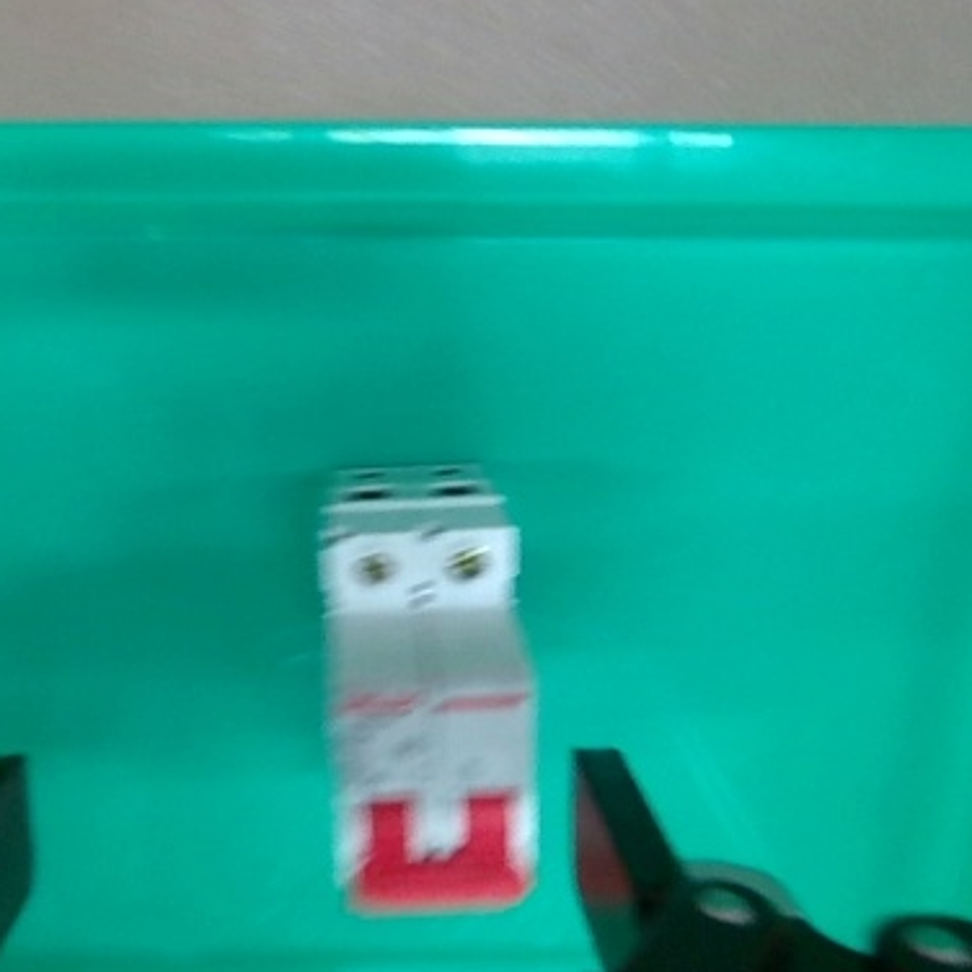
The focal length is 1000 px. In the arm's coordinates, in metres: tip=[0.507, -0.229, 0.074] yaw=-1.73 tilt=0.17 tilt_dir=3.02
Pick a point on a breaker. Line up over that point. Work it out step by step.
Breaker: pixel (425, 681)
Where the gripper would land: (314, 572)
Error right in the image ≈ 0.021 m
Error up in the image ≈ 0.008 m, ignoring height (the point only appears below the landing spot because of the viewpoint)
Image right, in the arm's axes = (cos(yaw), sin(yaw)) = (cos(-1.73), sin(-1.73)) = (-0.159, -0.987)
Image up, in the arm's axes = (-sin(yaw), cos(yaw)) = (0.987, -0.159)
Move = error right × image right + error up × image up = 0.021 × (-0.159, -0.987) + 0.008 × (0.987, -0.159) = (0.005, -0.022) m
Goal = tip + move = (0.507, -0.229) + (0.005, -0.022) = (0.512, -0.251) m
Length of the move = √(0.005² + (-0.022)²) = 0.023 m
Lined up before the move (within 0.02 m)? 0.023 ≥ 0.02, so no
